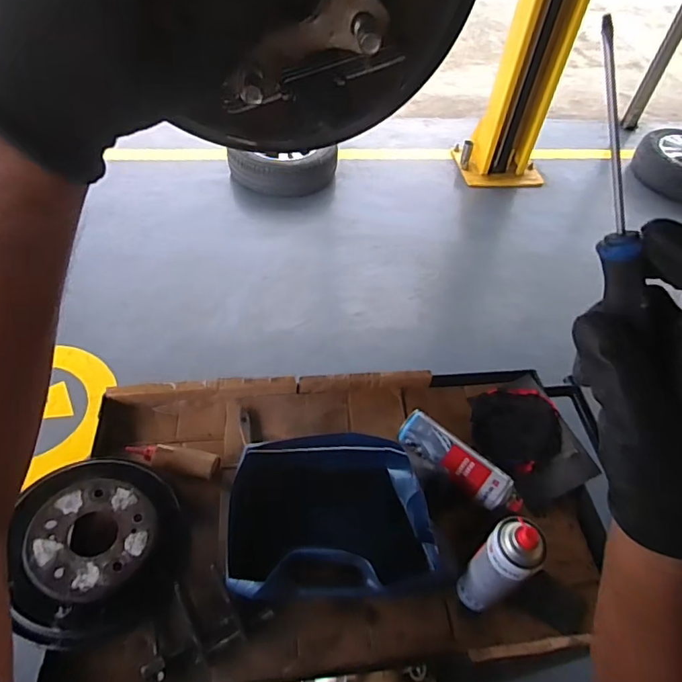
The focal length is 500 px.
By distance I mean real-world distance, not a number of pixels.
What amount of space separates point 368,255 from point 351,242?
170 millimetres

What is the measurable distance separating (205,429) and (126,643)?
0.346 meters

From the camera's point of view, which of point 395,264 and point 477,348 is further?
point 395,264

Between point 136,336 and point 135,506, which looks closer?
point 135,506

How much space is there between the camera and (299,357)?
6.668 feet

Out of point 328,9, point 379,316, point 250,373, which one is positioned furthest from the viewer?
point 379,316

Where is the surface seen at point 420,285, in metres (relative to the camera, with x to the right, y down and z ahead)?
(0.396, -0.276, 2.464)

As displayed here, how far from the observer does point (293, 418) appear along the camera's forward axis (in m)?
0.914

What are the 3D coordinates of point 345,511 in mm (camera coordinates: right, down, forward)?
(8, 297, 858)

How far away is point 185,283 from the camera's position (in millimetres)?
2442

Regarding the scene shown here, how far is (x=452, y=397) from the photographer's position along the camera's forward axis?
3.210 feet

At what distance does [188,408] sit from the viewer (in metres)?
0.939

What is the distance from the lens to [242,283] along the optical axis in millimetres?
2520

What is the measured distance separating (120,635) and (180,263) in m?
2.131

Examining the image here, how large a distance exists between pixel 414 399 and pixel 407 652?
0.413 m

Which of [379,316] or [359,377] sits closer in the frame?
[359,377]

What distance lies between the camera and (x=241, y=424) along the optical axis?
0.890m

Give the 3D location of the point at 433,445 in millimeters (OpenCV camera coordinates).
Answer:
(157, 179, 840)

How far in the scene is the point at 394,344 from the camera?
2018 millimetres

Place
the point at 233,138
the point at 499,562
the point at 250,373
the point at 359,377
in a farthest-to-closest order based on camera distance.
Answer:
1. the point at 250,373
2. the point at 359,377
3. the point at 499,562
4. the point at 233,138

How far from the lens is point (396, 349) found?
2002 mm

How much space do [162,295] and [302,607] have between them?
1894 millimetres

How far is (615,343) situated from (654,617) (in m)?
0.187
